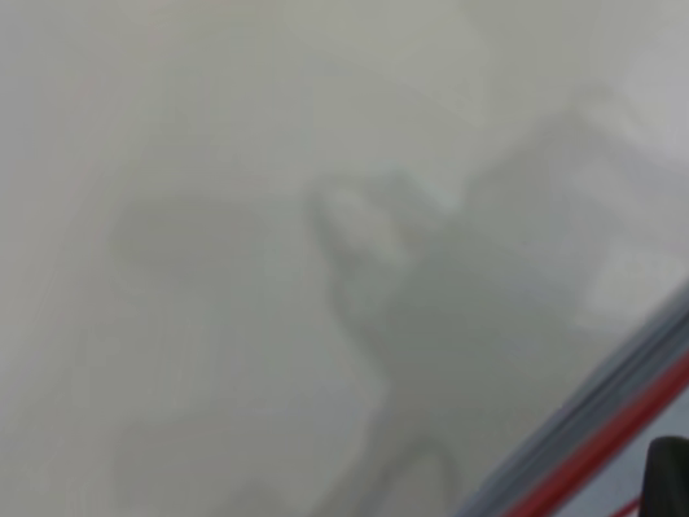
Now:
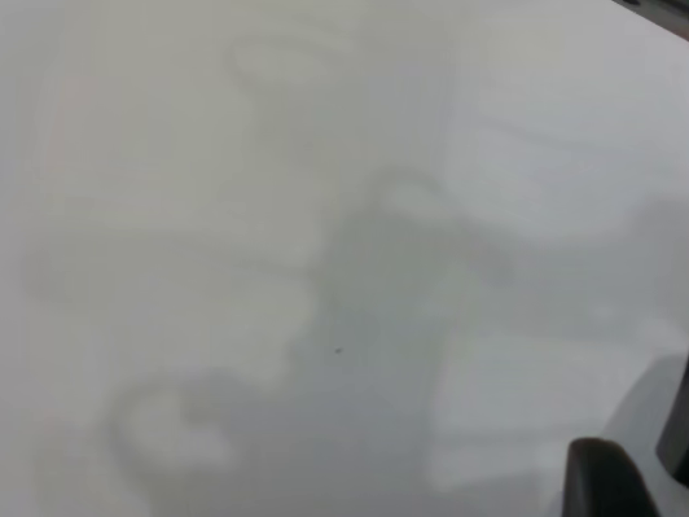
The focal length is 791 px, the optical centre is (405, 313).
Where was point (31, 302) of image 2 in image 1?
[276, 141]
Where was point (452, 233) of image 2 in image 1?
[643, 169]
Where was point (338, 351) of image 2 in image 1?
[527, 247]
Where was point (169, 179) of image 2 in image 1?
[397, 65]
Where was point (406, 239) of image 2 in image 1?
[599, 164]
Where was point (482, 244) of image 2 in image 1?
[670, 185]
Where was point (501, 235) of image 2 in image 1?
out of view
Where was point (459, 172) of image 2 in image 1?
[656, 116]
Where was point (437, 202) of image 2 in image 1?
[632, 138]
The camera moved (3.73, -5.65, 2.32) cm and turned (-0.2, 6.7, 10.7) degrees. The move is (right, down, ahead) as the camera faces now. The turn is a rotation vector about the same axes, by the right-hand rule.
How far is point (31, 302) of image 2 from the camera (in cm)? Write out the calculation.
In image 1: (276, 141)
Lens distortion: small
Without the rotation = (276, 141) rotated by (0.2, -6.7, -10.7) degrees = (148, 170)
Disparity in y = 170 - 302 = -132 px
Pixels from centre = 170 - 313 = -143 px
Depth = (focal length × move down - pixels from centre × move ahead) / disparity = (791 × (-5.65) - (-143) × 2.32) / (-132) = (-4469.15 - (-331.76)) / (-132) = -4137.39 / (-132) = 31.3 cm
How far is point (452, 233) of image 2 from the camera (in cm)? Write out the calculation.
In image 1: (643, 169)
Lens distortion: small
Without the rotation = (643, 169) rotated by (0.2, -6.7, -10.7) degrees = (516, 138)
Disparity in y = 138 - 233 = -95 px
Pixels from centre = 138 - 313 = -175 px
Depth = (focal length × move down - pixels from centre × move ahead) / disparity = (791 × (-5.65) - (-175) × 2.32) / (-95) = (-4469.15 - (-406)) / (-95) = -4063.15 / (-95) = 42.8 cm
